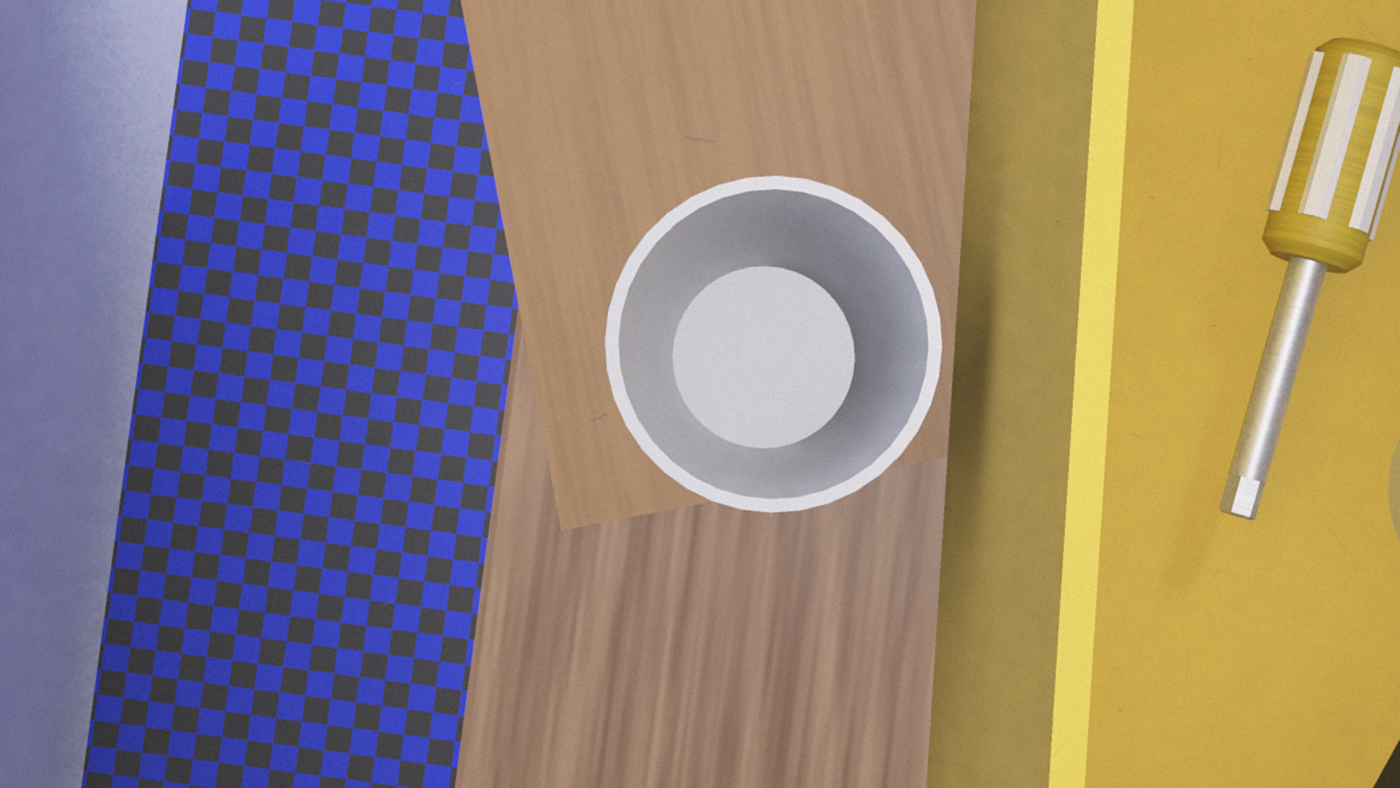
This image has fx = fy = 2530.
<question>please estimate depth for the screwdriver at (x=1317, y=225)
Round it. Tell me briefly.</question>
<answer>The camera sees the screwdriver at (x=1317, y=225) at a depth of 64 cm.</answer>
<question>please estimate depth for the cup at (x=773, y=344)
Round it. Tell me briefly.</question>
<answer>The camera sees the cup at (x=773, y=344) at a depth of 67 cm.</answer>
<question>please estimate depth for point (x=1235, y=119)
Round it. Tell me briefly.</question>
<answer>The camera sees point (x=1235, y=119) at a depth of 67 cm.</answer>
<question>please estimate depth for point (x=62, y=146)
Round it. Tell me briefly.</question>
<answer>The camera sees point (x=62, y=146) at a depth of 122 cm.</answer>
<question>please estimate depth for point (x=1327, y=343)
Round it. Tell me briefly.</question>
<answer>The camera sees point (x=1327, y=343) at a depth of 67 cm.</answer>
<question>please estimate depth for point (x=1233, y=373)
Round it. Tell me briefly.</question>
<answer>The camera sees point (x=1233, y=373) at a depth of 67 cm.</answer>
<question>Which is closer to the camera if you compare point (x=38, y=714) and point (x=901, y=402)? Tell me briefly.</question>
<answer>In the depth comparison of point (x=38, y=714) and point (x=901, y=402), the closer one is point (x=901, y=402).</answer>
<question>How far does the camera sit from point (x=482, y=761)? Round it. Tell me briefly.</question>
<answer>The camera sees point (x=482, y=761) at a depth of 67 cm.</answer>
